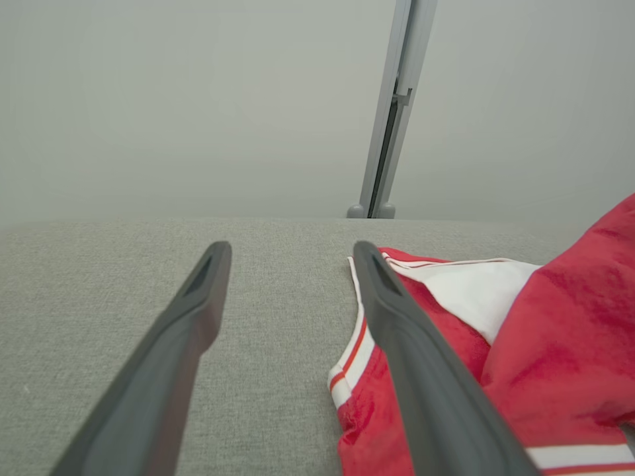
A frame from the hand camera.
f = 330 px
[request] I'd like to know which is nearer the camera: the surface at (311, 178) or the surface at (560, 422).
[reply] the surface at (560, 422)
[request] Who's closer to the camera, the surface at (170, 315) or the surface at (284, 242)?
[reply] the surface at (170, 315)
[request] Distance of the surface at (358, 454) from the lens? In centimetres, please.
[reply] 15.3 cm
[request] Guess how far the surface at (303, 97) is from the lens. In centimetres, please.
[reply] 62.8 cm
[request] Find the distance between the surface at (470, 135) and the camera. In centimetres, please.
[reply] 74.3 cm
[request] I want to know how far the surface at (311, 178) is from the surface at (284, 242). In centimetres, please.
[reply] 38.3 cm
